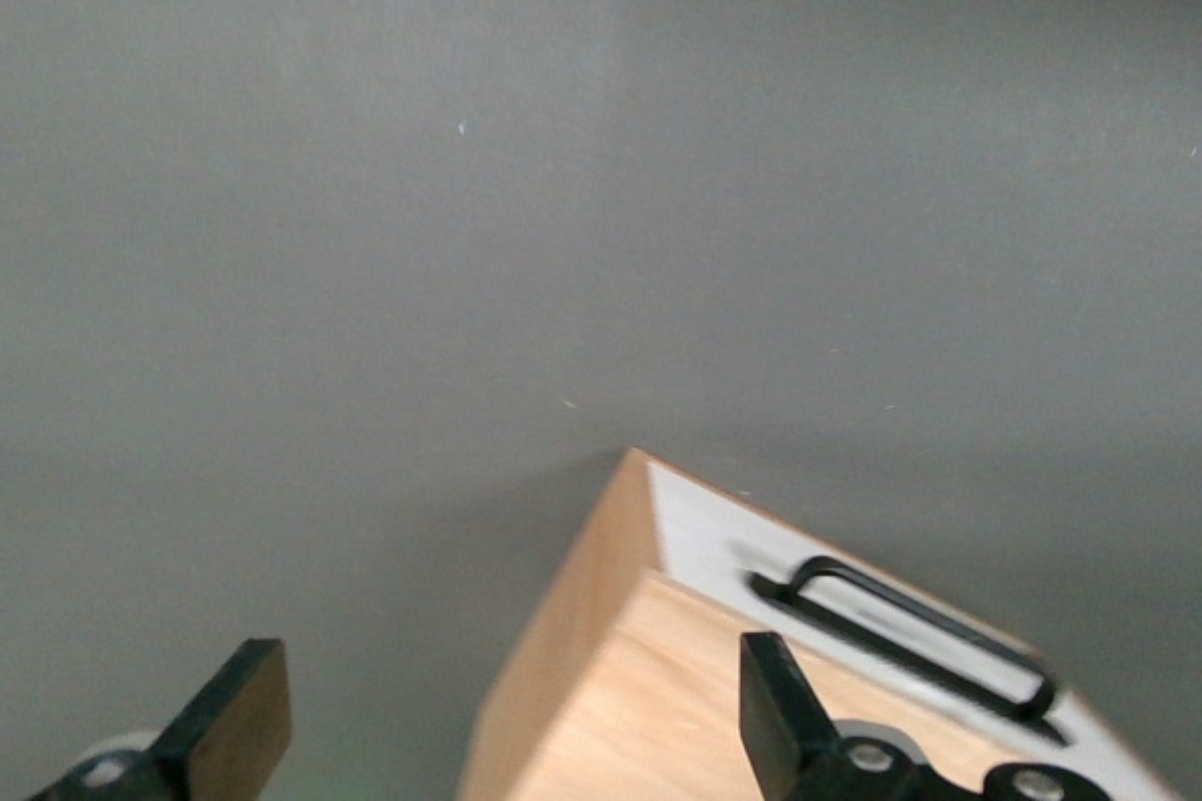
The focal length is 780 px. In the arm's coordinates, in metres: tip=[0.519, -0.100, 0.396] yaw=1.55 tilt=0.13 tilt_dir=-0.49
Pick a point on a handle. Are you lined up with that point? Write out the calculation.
Handle: pixel (1026, 713)
Going straight down, the gripper lands at: (583, 365)
Offset right in the picture ≈ 0.244 m
Offset up in the picture ≈ -0.167 m
Picture right, in the arm's axes = (cos(yaw), sin(yaw)) = (cos(1.55), sin(1.55)) = (0.021, 1.000)
Picture up, in the arm's axes = (-sin(yaw), cos(yaw)) = (-1.000, 0.021)
Move = offset right · picture right + offset up · picture up = 0.244 · (0.021, 1.000) + (-0.167) · (-1.000, 0.021) = (0.172, 0.240) m
Goal = tip + move = (0.519, -0.100) + (0.172, 0.240) = (0.691, 0.140) m
Distance to move = √(0.172² + 0.240²) = 0.295 m
Lined up (within 0.02 m)? 0.295 ≥ 0.02, so no
